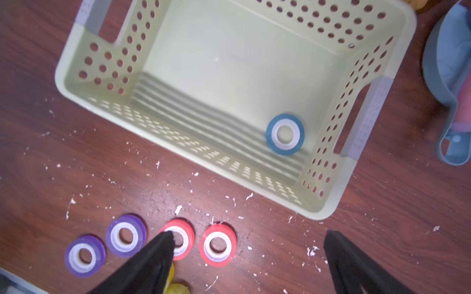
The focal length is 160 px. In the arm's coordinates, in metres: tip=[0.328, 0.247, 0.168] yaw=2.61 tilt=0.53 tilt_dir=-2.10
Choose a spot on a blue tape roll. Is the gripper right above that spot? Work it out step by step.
Blue tape roll: pixel (287, 119)
Going straight down, the gripper lands at: (246, 192)
Gap right in the image ≈ 0.058 m
Gap up in the image ≈ 0.099 m
Image right, in the arm's axes = (cos(yaw), sin(yaw)) = (cos(2.61), sin(2.61)) = (-0.862, 0.507)
Image up, in the arm's axes = (-sin(yaw), cos(yaw)) = (-0.507, -0.862)
Move = gap right * image right + gap up * image up = 0.058 * (-0.862, 0.507) + 0.099 * (-0.507, -0.862) = (-0.100, -0.056) m
Target = tip + move = (0.328, 0.247) + (-0.100, -0.056) = (0.228, 0.191) m
Distance to move = sqrt((-0.100)^2 + (-0.056)^2) = 0.115 m
Lined up (within 0.02 m)? 0.115 >= 0.02, so no
